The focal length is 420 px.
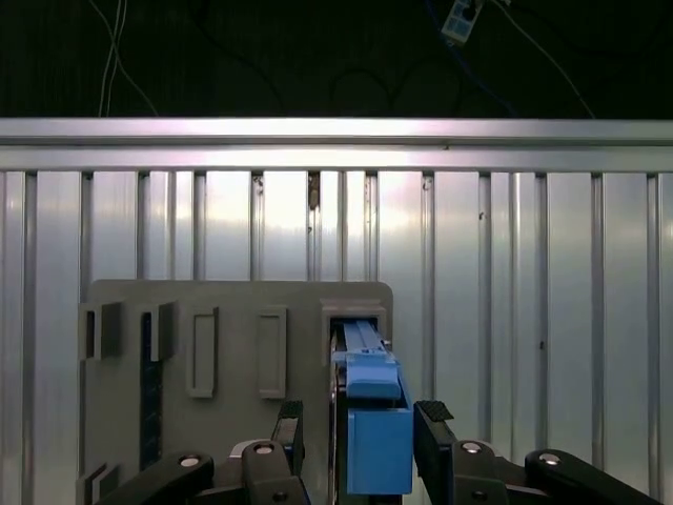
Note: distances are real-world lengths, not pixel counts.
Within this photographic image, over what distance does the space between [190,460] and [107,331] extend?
0.590 ft

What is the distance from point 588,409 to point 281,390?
0.706 ft

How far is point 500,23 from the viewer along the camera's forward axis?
1140mm

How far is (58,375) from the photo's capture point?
28.9 cm

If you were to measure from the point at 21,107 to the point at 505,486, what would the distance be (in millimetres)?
1460

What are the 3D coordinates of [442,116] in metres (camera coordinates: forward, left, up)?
(1.144, -0.297, 0.387)

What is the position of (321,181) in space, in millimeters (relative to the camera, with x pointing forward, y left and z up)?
(293, 9, 53)

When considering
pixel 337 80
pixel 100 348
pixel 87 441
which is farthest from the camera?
pixel 337 80

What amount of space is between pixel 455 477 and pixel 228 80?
1.22m

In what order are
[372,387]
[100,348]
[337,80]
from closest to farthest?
[372,387] → [100,348] → [337,80]

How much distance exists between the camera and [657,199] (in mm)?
295

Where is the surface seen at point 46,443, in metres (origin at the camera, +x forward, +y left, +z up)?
(0.288, 0.201, -0.130)

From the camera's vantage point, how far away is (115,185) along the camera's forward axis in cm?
29.2

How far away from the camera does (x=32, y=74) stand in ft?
3.76

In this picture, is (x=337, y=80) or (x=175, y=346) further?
(x=337, y=80)

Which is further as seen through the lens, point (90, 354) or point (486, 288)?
point (486, 288)

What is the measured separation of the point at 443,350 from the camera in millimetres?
291

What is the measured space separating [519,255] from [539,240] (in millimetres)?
18

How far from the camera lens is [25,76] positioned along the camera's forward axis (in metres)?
1.15

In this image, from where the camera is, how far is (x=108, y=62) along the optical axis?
1146 mm

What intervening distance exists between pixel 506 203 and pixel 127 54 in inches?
47.94

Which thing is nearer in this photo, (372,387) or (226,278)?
(372,387)

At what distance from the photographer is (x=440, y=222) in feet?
0.96
